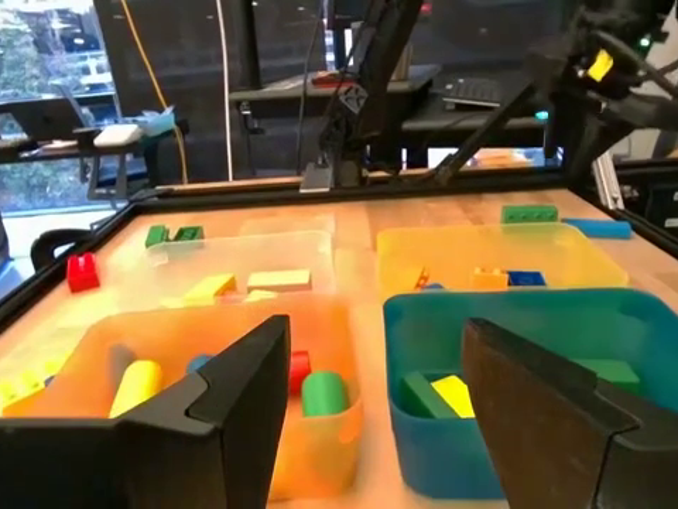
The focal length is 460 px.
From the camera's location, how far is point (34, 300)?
0.50m

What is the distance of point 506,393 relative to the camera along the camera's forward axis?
0.08 metres

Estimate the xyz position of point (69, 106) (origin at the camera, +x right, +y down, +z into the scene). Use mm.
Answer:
(-1273, -698, 2109)

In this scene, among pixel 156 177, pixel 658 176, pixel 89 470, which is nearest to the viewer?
pixel 89 470

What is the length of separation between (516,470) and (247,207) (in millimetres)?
719

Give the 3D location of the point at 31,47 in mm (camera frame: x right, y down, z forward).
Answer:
(-2029, -1367, 2932)

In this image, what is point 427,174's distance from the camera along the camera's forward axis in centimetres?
76.8

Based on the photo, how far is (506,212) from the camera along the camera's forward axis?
0.61m

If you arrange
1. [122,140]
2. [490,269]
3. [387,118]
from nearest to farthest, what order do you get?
[490,269], [387,118], [122,140]

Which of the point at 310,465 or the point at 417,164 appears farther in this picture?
the point at 417,164

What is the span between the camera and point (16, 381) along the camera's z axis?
34.2 centimetres

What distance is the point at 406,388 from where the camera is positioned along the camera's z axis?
31.3 centimetres

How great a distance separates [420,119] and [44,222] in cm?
298.6

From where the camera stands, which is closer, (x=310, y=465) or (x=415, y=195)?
(x=310, y=465)

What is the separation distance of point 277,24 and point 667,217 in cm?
266.5

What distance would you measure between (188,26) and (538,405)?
337.6cm

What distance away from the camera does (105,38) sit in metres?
2.95

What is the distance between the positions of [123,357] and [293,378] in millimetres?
133

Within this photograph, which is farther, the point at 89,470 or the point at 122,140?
the point at 122,140

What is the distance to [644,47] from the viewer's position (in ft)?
1.40

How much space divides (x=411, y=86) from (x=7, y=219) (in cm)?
324.5

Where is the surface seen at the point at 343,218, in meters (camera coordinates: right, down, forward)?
(0.007, -0.054, 0.687)

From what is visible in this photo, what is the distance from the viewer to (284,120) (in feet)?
3.82
